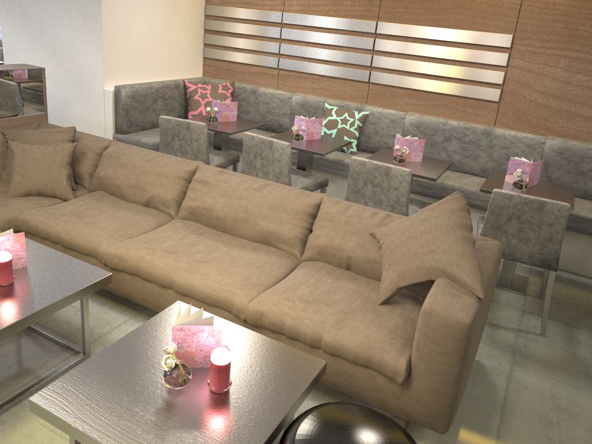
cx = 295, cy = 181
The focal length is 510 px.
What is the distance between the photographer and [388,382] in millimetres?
1906

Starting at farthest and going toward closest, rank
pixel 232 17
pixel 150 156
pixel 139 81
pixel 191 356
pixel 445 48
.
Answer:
pixel 232 17, pixel 139 81, pixel 445 48, pixel 150 156, pixel 191 356

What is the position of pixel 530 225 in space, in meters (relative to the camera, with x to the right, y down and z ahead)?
(1.22, 0.23, 2.66)

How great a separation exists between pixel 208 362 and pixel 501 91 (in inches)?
126

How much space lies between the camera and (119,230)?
8.61ft

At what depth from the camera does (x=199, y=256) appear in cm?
243

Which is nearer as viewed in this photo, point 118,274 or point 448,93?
point 118,274

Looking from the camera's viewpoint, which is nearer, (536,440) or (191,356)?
(191,356)

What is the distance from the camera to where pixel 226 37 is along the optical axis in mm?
4961

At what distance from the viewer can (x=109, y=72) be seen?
4.15m

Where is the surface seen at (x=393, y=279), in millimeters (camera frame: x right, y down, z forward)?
(406, 407, 2131)

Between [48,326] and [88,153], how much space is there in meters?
1.13

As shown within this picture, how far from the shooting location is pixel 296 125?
3.68 meters

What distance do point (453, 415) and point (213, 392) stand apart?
895mm

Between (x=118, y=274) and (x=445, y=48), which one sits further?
(x=445, y=48)

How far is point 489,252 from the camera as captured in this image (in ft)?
7.36

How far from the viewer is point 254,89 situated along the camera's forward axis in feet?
15.7

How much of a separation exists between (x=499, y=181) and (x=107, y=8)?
10.4 ft

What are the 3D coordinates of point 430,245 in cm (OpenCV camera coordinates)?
(54, 25, 204)

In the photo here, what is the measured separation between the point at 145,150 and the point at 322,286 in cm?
159

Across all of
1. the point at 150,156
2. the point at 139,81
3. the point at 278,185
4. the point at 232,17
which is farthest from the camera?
the point at 232,17

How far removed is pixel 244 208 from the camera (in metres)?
2.63

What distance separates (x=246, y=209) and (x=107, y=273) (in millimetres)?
750
